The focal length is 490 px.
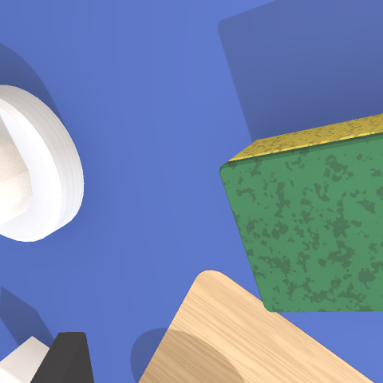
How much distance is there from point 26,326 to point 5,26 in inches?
8.51

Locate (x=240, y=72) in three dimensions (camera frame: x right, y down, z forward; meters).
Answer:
(0.021, -0.051, 0.208)

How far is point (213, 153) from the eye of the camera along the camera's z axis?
0.232 meters

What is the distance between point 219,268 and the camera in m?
0.258

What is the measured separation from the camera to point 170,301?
0.287 meters

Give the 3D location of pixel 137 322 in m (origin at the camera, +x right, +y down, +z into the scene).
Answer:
(-0.033, 0.082, 0.309)

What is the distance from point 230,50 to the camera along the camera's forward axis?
0.207 metres

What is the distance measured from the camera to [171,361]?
30.7 cm

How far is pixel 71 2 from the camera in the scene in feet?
0.787

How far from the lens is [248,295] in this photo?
25.5cm

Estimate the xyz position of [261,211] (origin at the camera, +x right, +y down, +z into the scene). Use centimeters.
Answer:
(2.7, 0.8, 18.7)

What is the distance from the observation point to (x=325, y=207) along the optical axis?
17.2 centimetres

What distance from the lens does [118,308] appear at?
0.313 m

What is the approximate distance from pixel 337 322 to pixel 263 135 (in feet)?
0.326
